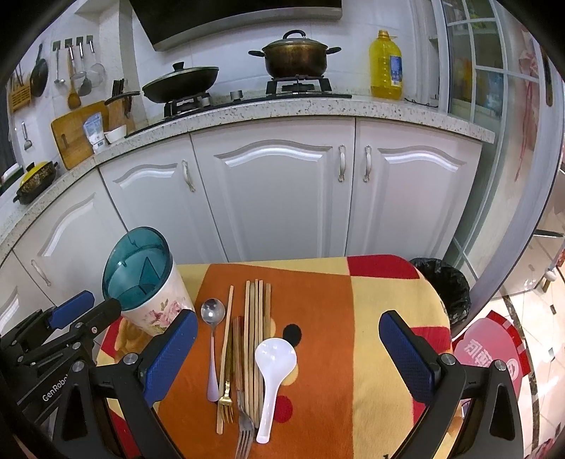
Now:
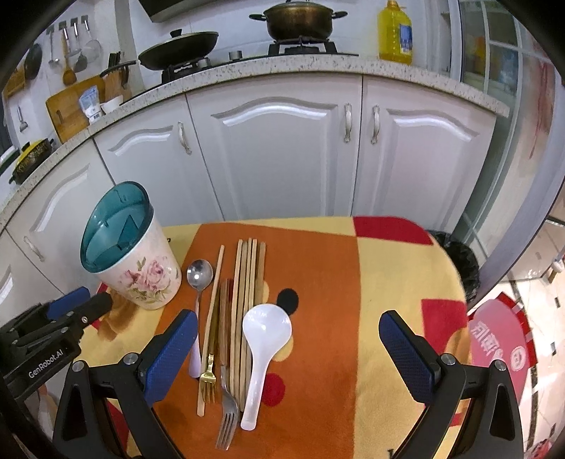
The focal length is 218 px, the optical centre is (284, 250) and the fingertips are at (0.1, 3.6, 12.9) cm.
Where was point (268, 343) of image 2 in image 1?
[277, 371]
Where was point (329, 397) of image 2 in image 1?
[330, 414]
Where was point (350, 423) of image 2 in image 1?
[349, 434]
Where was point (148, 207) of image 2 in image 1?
[168, 255]
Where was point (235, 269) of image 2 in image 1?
[245, 307]
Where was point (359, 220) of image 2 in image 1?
[352, 260]
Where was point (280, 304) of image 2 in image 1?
[286, 338]
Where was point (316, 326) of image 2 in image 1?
[317, 355]
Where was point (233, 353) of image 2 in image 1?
[247, 380]
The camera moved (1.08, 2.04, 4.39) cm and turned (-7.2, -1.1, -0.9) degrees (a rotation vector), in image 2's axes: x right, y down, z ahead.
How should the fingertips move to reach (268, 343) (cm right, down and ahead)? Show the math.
Match in image 1: (277, 371)
Lens distortion: large, but it mostly cancels out here
Without the rotation = (277, 371) rotated by (7.2, 1.1, 0.9) degrees = (280, 337)
Parallax in x = 280 - 268 = 12 px
Pixels from centre = 280 - 284 = -4 px
Depth = (focal length * move right - pixels from centre * move ahead) / parallax = (218 * 1.08 - (-4) * 4.39) / 12 = (235.44 - (-17.56)) / 12 = 253 / 12 = 21.1 cm
Right of the camera: about -1.7 cm
Down from the camera: about 9.6 cm
Offset = (right, down, depth) - fingertips = (-1.7, 9.6, 21.1) - (0.1, 3.6, 12.9) = (-1.8, 6.0, 8.2) cm
Between the fingers? no
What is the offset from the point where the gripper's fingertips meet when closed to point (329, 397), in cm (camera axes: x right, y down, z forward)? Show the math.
Match in image 1: (330, 414)
Lens distortion: too large to triangulate
Depth by eye: about 18.0 cm
Right of the camera: about 4.5 cm
Down from the camera: about 14.8 cm
Offset = (right, down, depth) - fingertips = (4.5, 14.8, 18.0) - (0.1, 3.6, 12.9) = (4.4, 11.2, 5.1) cm
Between the fingers? no
